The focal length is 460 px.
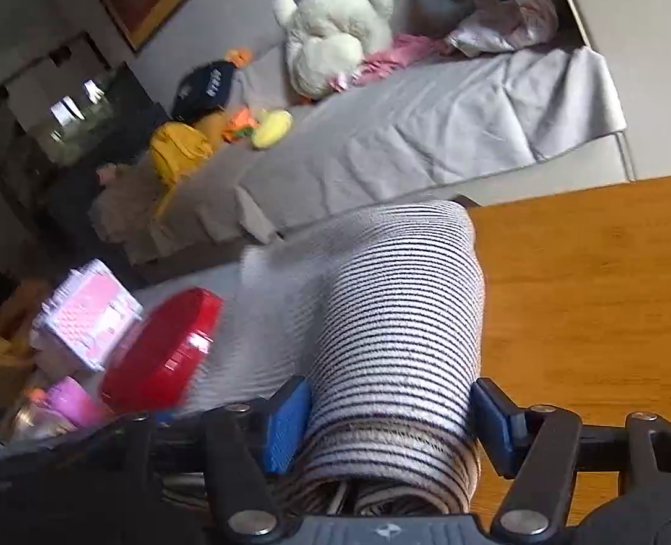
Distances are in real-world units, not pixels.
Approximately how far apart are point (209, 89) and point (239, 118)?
0.765ft

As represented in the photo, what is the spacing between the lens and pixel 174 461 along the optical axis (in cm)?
8.3

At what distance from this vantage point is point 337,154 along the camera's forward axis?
1.148 meters

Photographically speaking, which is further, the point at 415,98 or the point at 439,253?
the point at 415,98

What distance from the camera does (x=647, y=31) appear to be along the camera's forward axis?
58.2 centimetres

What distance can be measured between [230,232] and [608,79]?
127.1 centimetres

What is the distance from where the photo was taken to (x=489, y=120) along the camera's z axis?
86.3 cm

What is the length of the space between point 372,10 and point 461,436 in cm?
149.2

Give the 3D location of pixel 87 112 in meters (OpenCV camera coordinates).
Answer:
(-1.577, -0.990, 2.470)

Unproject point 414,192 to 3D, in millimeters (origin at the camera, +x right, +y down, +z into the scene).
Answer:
(190, -194, 1099)

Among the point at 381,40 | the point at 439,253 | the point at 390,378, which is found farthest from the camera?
the point at 381,40

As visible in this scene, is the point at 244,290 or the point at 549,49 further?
the point at 549,49

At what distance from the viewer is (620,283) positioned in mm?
203

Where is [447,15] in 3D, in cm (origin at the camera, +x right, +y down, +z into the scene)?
(31.5, -77.3, 120.2)

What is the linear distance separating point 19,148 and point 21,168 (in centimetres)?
13.0

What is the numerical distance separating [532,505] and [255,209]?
1.447 metres

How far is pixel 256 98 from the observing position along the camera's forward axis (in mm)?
1923

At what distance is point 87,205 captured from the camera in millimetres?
2278

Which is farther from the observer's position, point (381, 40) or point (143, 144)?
point (143, 144)

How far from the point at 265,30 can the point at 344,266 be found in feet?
6.804

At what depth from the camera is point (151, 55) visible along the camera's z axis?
239.1 centimetres

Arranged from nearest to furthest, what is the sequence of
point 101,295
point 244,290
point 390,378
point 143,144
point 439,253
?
point 390,378, point 439,253, point 244,290, point 101,295, point 143,144

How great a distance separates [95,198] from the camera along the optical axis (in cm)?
228.2
